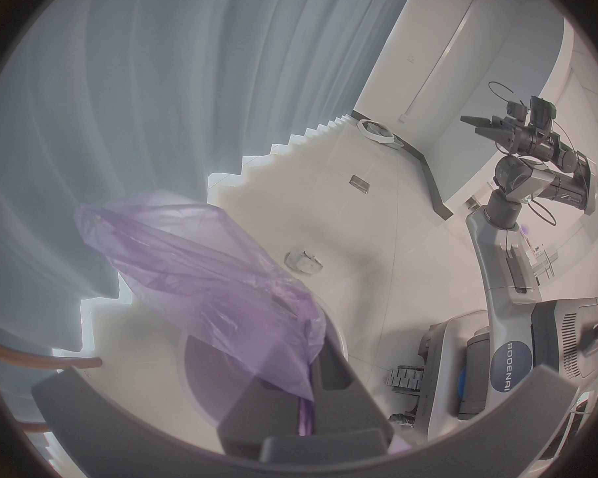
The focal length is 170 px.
Is the spot at pixel (223, 152) more than 0.3 meters from where the picture was taken? (yes/no)
yes
Is the spot at pixel (255, 123) more than 0.9 meters from where the picture was taken? (yes/no)
no
Is the spot at pixel (443, 250) more than 0.62 meters from where the picture was taken? (yes/no)
yes
Is the spot at pixel (427, 220) more than 0.5 meters from where the picture was taken? (yes/no)
yes
Is the spot at pixel (363, 256) more than 0.3 meters from where the picture was taken? (yes/no)
yes
Is the spot at pixel (371, 150) more than 2 meters from where the picture was taken? (yes/no)
no
For this image, determine the depth of the spot at pixel (326, 148). Measure in meters. Leave out the unit.
1.029
